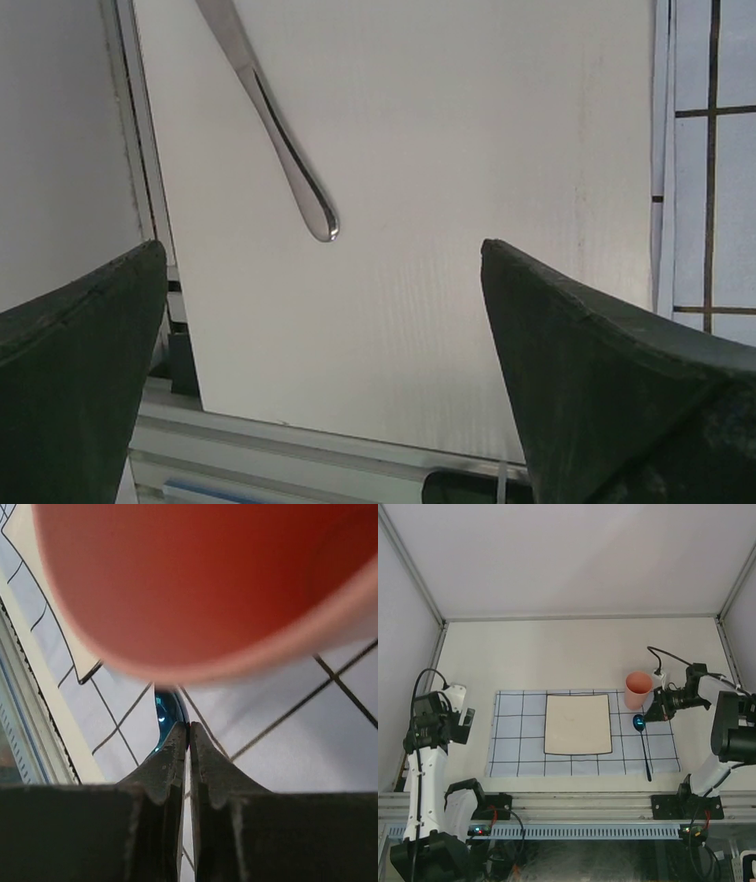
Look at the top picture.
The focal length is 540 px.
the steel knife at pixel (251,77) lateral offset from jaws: Left: 4 centimetres
